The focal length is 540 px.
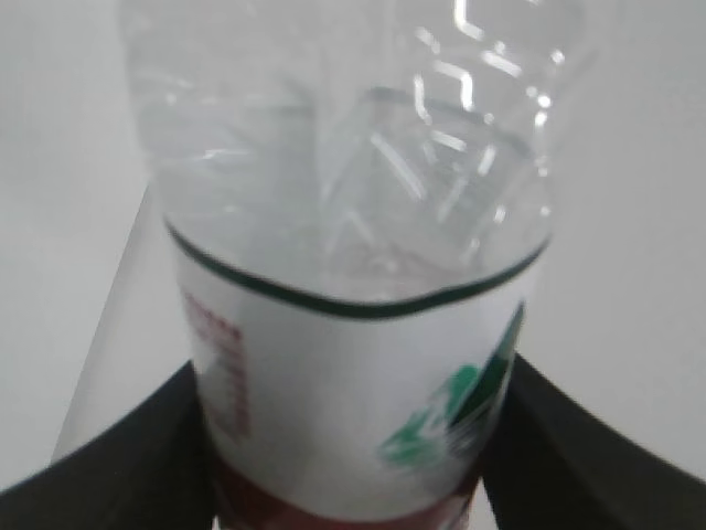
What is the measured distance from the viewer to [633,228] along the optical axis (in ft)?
1.342

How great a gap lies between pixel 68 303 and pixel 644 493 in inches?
17.78

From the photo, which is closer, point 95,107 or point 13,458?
point 13,458

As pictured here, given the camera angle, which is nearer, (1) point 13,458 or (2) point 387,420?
(2) point 387,420

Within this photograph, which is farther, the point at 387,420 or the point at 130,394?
the point at 130,394

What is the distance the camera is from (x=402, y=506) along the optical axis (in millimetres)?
81

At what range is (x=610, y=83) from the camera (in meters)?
0.408

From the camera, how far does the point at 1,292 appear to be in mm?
362

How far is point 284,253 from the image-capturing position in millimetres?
300

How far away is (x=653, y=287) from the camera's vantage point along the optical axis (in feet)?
1.332

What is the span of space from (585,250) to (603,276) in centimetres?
2.4

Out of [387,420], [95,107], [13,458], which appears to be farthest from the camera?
[95,107]

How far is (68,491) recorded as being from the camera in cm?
6.5

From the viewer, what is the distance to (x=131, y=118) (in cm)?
50.6

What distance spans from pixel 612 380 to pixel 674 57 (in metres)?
0.246

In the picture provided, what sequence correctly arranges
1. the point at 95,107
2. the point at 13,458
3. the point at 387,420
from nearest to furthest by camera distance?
the point at 387,420
the point at 13,458
the point at 95,107

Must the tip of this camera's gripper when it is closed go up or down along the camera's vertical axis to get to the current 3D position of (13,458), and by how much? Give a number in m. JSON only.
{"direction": "down", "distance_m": 0.124}

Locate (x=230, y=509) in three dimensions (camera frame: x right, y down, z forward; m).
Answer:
(-0.021, 0.044, 0.091)

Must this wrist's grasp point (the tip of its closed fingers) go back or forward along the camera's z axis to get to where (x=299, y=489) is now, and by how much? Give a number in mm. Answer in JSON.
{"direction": "back", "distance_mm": 42}

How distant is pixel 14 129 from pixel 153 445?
363mm

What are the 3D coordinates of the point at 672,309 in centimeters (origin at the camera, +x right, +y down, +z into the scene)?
(23.4, 4.8, 40.3)

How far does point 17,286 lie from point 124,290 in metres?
0.130

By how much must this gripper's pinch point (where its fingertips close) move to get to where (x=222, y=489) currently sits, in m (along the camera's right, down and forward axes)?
(-0.021, 0.016, -0.029)

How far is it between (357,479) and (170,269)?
46.0 centimetres

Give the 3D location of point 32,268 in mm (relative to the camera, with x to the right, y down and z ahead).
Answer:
(-231, 17, 390)

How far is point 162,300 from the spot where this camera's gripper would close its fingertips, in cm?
40.9

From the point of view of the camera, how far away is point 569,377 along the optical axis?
41.4cm
